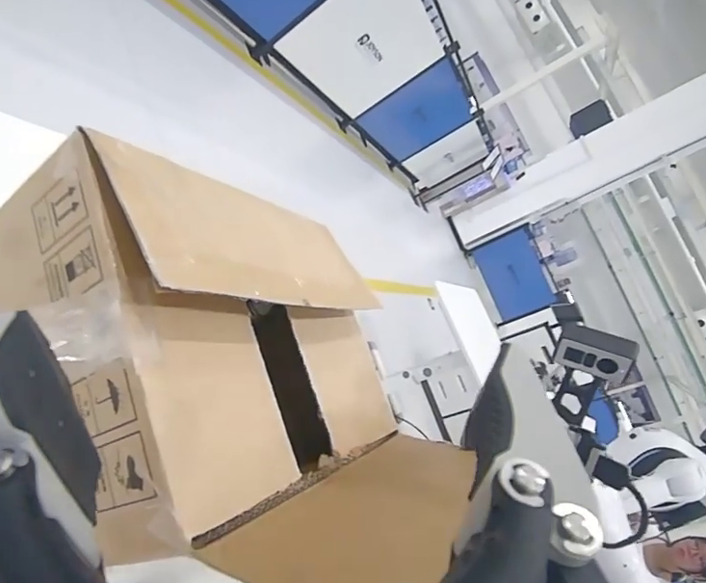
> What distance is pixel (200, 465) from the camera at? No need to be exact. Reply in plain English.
The camera is 22 centimeters from pixel (200, 465).
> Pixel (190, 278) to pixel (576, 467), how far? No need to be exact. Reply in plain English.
Looks like 20 centimeters.
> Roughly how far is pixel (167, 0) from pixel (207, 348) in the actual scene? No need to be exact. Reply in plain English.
roughly 265 centimeters
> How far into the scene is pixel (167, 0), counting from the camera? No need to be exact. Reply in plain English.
227 centimeters from the camera.
